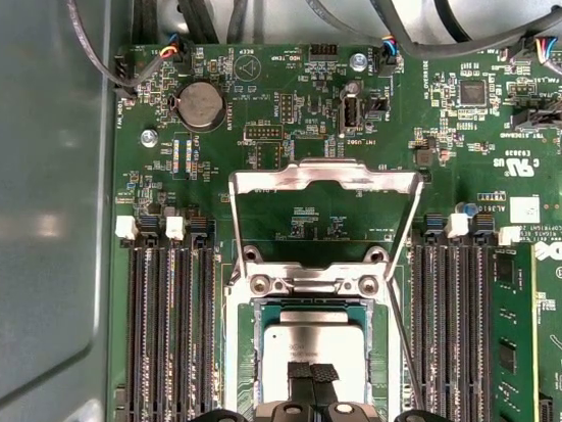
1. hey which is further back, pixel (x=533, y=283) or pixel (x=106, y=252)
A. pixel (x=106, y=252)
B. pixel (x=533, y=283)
A.
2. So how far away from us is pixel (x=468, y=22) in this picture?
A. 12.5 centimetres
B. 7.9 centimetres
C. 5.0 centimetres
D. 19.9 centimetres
D.
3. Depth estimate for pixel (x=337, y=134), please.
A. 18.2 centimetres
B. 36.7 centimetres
A.
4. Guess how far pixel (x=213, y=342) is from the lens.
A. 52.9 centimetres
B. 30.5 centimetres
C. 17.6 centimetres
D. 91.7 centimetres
C.
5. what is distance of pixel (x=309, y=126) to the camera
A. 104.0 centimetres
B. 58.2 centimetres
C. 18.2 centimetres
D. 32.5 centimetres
C.
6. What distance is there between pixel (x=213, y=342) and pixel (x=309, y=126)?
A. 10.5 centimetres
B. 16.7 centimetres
A.
